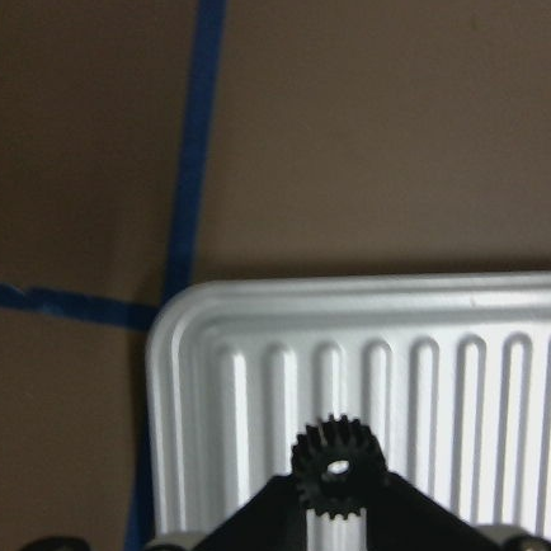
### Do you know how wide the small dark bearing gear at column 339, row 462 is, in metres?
0.020 metres

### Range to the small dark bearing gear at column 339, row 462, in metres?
0.132 metres

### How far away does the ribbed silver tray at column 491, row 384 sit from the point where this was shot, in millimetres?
246 millimetres

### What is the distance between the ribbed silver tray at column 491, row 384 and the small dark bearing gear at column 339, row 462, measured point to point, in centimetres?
13.5 centimetres

